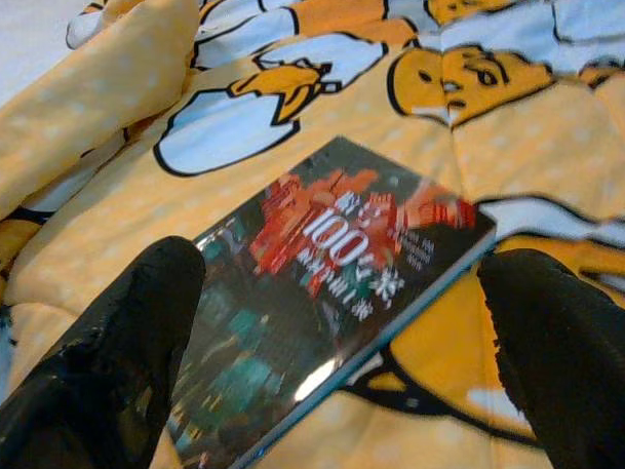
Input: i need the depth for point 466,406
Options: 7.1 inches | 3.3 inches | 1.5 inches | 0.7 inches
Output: 7.1 inches
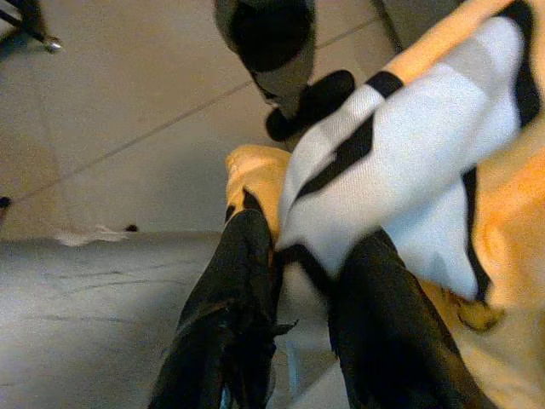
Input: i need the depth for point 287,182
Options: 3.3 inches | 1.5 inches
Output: 3.3 inches
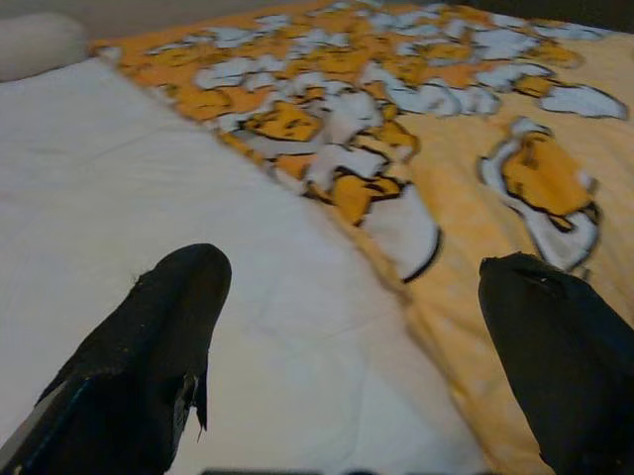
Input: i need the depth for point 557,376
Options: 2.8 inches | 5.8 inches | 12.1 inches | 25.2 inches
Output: 2.8 inches
